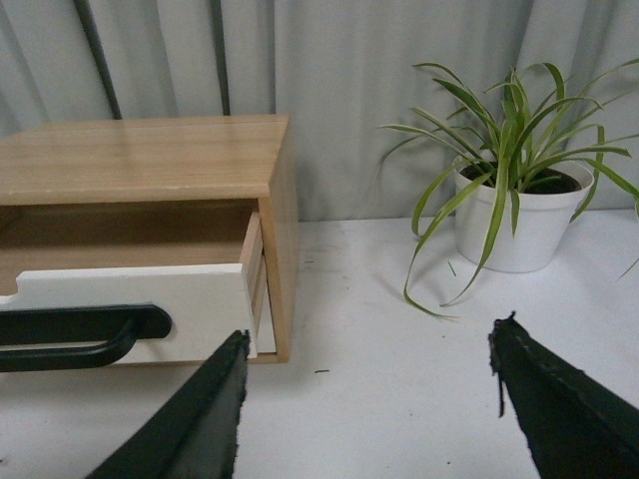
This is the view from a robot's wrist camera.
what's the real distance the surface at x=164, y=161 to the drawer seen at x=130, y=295 About 17.8 cm.
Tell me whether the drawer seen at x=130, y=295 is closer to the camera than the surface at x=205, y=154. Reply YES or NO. YES.
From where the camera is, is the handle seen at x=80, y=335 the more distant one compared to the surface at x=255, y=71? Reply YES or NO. NO.
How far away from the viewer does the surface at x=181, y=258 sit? About 39.1 cm.
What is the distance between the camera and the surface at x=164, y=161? About 39.1 cm.
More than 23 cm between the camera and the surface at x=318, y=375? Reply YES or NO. YES.
